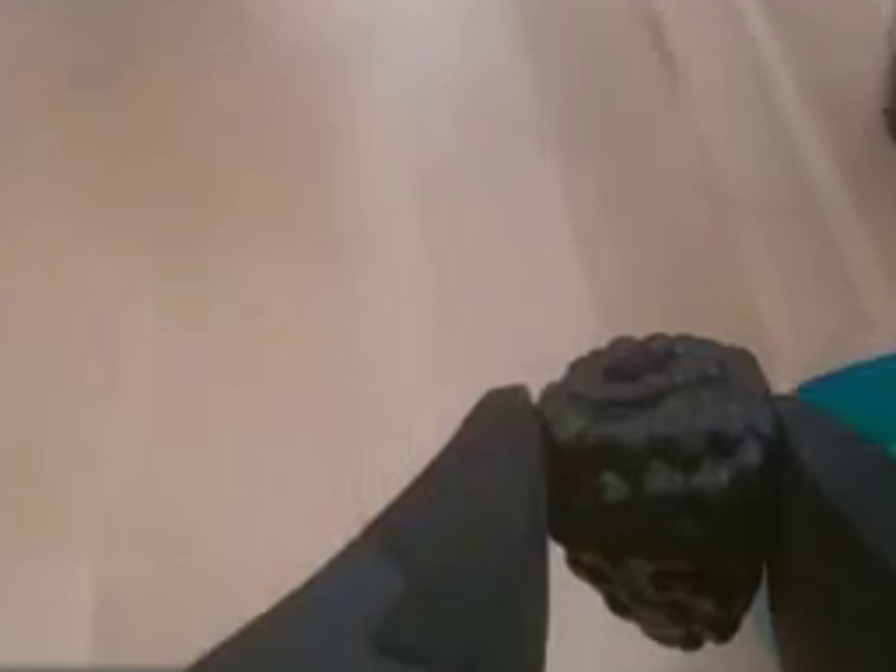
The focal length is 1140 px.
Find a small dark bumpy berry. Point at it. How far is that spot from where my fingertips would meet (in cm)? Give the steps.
Where the fingertips would meet: at (651, 479), depth ≈ 10.9 cm
Small dark bumpy berry: at (652, 484), depth ≈ 10.3 cm
Forward = object depth - fingertip depth = 10.3 - 10.9 = -0.6 cm
Right of the fingertips ≈ 0.0 cm
Down from the fingertips ≈ -0.1 cm
Total distance = sqrt(forward^2 + right^2 + down^2) = sqrt((-0.6)^2 + 0.0^2 + (-0.1)^2) = 0.6 cm
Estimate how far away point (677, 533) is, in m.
0.105
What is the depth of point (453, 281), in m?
0.342
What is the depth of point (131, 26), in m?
0.401
